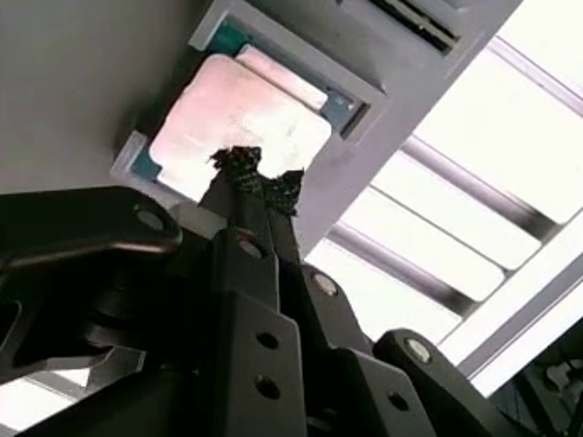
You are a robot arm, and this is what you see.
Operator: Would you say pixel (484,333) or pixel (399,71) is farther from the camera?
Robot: Pixel (484,333)
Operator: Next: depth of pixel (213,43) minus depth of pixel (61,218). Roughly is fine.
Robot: 88 mm
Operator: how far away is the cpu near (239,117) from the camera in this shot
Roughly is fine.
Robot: 195 mm
